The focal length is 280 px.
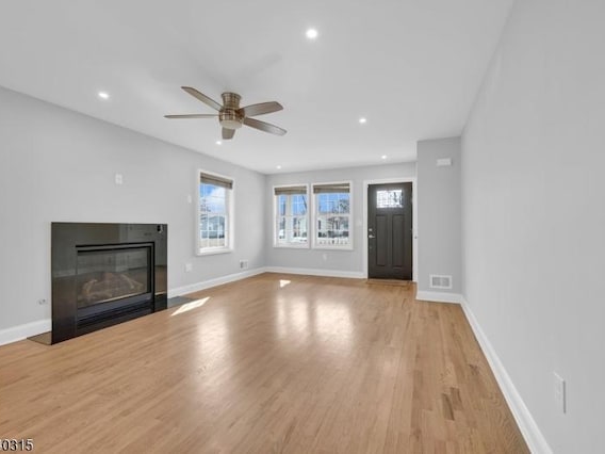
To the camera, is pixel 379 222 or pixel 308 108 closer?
pixel 308 108

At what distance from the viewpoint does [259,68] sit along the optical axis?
97.1 inches

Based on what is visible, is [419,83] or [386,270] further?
[386,270]

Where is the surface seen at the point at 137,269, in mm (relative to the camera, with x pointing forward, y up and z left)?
(4227, -617, 2404)

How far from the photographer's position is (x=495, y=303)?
2186mm

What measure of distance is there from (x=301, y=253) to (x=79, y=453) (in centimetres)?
554

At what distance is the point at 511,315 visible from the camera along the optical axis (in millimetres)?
1789

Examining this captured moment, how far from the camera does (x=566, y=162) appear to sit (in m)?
1.07

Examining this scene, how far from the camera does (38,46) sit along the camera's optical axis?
7.48 ft

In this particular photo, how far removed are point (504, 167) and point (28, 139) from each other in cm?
456

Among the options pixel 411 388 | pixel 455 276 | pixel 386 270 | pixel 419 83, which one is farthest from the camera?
pixel 386 270

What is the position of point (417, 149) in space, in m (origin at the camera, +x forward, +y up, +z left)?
(4.54, 1.29, -1.92)

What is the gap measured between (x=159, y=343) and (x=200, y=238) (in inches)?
106

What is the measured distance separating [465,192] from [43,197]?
16.7 feet

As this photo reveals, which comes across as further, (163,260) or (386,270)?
(386,270)

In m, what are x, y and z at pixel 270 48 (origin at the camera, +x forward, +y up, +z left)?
(2.19, 1.39, 0.25)

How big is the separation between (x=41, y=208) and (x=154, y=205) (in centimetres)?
136

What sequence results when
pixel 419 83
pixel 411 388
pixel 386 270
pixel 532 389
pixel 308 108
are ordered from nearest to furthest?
pixel 532 389, pixel 411 388, pixel 419 83, pixel 308 108, pixel 386 270

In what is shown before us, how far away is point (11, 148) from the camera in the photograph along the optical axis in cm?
302

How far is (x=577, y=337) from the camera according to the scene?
3.31 ft

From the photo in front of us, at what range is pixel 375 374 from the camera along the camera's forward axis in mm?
2185

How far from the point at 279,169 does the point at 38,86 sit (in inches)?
172

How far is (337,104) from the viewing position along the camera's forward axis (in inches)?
125
